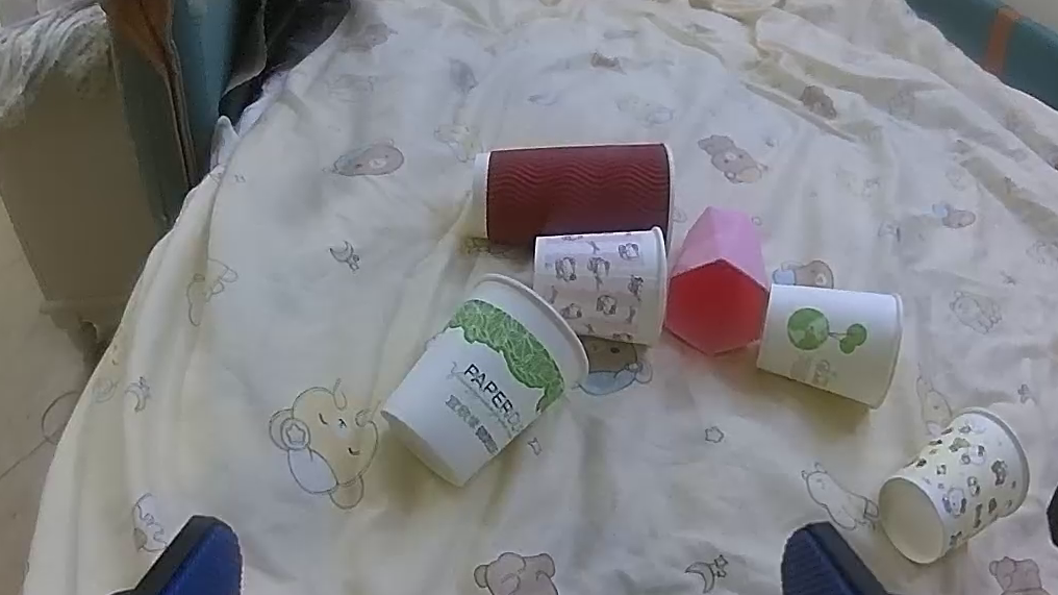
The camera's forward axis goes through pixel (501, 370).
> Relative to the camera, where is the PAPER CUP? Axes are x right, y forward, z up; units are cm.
-1.0, 28.1, -1.8
